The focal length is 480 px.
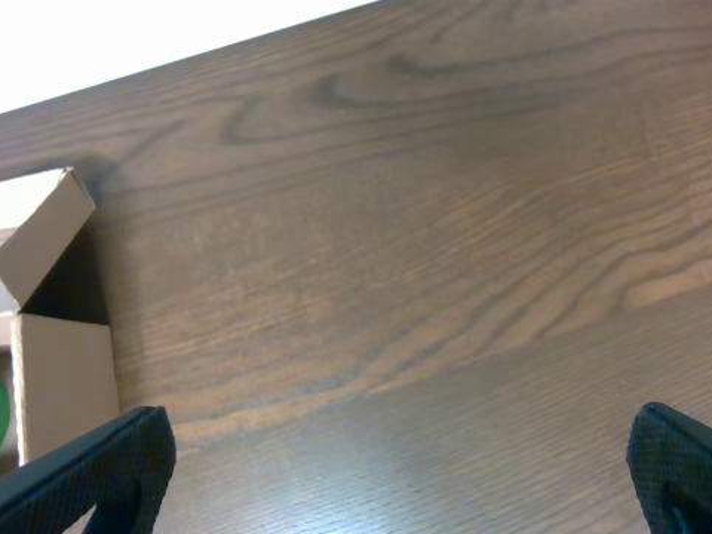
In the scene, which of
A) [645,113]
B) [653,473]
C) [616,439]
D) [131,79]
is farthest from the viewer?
[131,79]

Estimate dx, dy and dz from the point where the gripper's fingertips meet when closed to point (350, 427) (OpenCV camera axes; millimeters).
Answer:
(-11, 94, 292)

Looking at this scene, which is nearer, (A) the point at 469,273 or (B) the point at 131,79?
(A) the point at 469,273

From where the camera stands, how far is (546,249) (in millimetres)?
396

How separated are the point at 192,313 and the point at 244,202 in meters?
0.106

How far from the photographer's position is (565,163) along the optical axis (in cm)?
41.0

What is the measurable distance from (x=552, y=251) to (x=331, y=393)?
21.9 centimetres

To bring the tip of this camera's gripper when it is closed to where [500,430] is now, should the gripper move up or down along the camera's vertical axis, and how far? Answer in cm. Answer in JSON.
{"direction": "down", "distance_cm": 9.5}

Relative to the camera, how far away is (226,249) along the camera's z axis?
1.414 feet

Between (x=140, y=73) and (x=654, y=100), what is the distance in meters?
0.484

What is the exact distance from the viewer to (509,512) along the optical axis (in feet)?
1.177

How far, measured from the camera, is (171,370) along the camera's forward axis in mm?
414

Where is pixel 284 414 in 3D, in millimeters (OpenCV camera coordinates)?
(-57, 119, 395)

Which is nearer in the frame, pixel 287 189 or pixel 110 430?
pixel 110 430

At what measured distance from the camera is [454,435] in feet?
1.231

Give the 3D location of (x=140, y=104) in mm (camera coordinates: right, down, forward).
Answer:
(-203, -154, 472)

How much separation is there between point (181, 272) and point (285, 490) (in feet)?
0.661

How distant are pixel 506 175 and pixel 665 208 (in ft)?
0.456

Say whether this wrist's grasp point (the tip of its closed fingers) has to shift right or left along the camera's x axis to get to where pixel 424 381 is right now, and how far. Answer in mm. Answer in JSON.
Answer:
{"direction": "right", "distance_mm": 48}

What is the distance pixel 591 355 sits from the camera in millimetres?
374

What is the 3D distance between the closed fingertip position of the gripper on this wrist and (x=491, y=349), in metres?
0.310

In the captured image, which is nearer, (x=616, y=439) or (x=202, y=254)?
(x=616, y=439)

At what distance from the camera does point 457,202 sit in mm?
415

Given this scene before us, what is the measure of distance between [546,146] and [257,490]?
37.8cm

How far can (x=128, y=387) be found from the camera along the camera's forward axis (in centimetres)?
41.6

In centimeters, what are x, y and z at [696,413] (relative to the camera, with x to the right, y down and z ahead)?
(26.9, 11.6, 35.5)

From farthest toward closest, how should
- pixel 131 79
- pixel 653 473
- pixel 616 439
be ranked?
pixel 131 79 → pixel 616 439 → pixel 653 473
